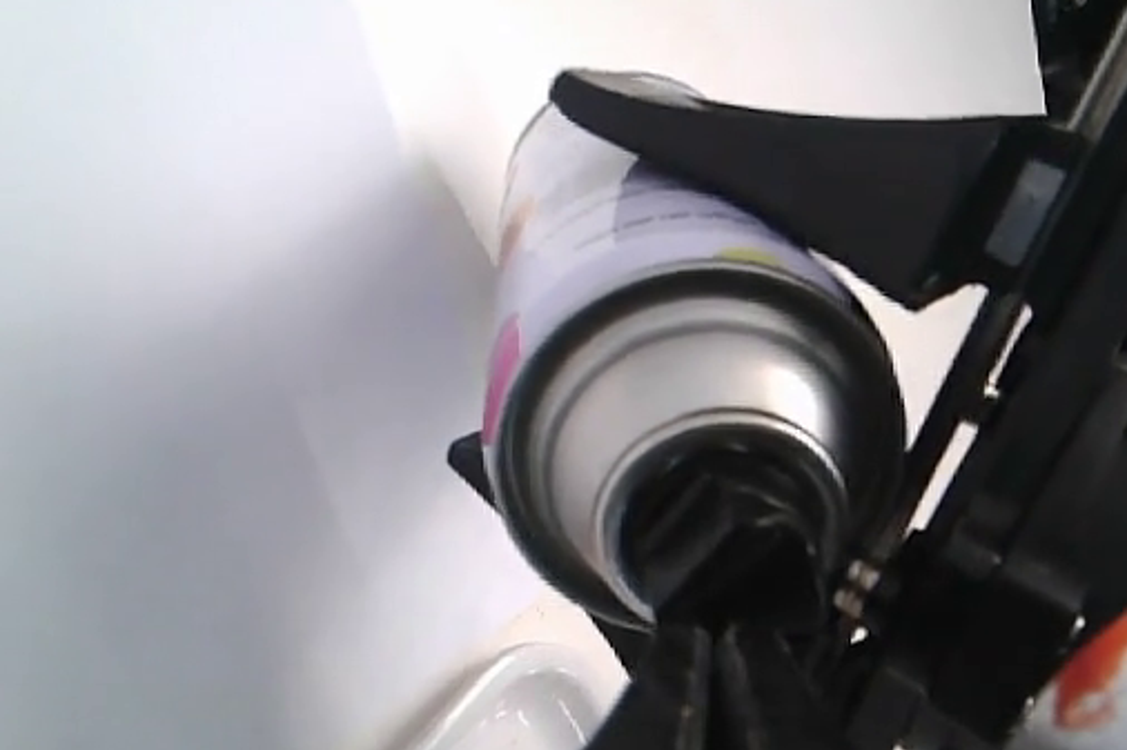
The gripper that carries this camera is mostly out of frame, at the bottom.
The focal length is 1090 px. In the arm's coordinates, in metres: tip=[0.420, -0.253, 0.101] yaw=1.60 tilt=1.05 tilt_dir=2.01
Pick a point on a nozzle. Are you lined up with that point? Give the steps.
Nozzle: at (713, 530)
Where the gripper would land if it went straight down: (68, 641)
Offset right in the picture ≈ -0.001 m
Offset up in the picture ≈ 0.023 m
Picture right, in the arm's axes = (cos(yaw), sin(yaw)) = (cos(1.60), sin(1.60)) = (-0.029, 1.000)
Picture up, in the arm's axes = (-sin(yaw), cos(yaw)) = (-1.000, -0.029)
Move = offset right * picture right + offset up * picture up = -0.001 * (-0.029, 1.000) + 0.023 * (-1.000, -0.029) = (-0.023, -0.002) m
Target = tip + move = (0.420, -0.253) + (-0.023, -0.002) = (0.397, -0.255) m
Length of the move = sqrt((-0.023)^2 + (-0.002)^2) = 0.023 m
Lined up (within 0.02 m)? 0.023 >= 0.02, so no
